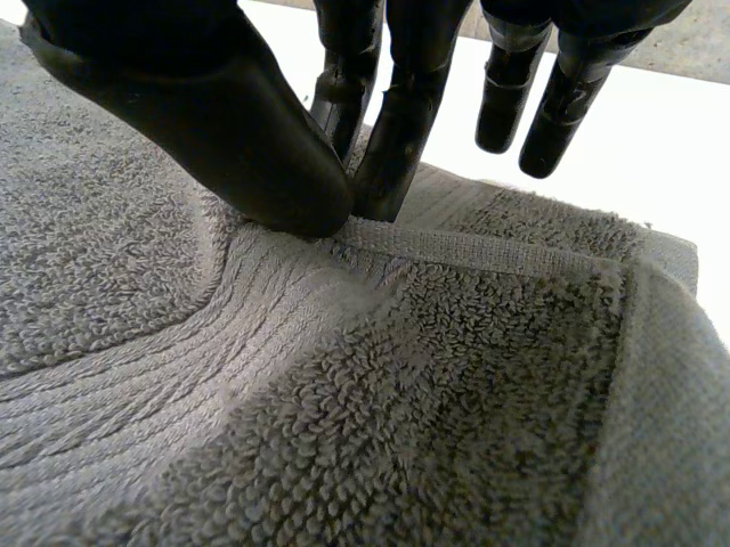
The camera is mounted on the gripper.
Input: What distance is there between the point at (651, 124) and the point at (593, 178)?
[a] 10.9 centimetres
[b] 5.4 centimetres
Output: [a]
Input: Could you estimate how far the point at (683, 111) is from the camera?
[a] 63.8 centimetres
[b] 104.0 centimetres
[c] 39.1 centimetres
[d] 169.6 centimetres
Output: [c]
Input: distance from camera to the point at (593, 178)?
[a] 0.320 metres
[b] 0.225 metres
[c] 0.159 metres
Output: [a]
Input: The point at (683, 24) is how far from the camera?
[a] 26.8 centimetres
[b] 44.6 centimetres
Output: [b]
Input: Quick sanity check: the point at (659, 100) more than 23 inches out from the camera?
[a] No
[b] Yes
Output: [a]
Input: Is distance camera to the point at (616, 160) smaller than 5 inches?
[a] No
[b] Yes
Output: [a]
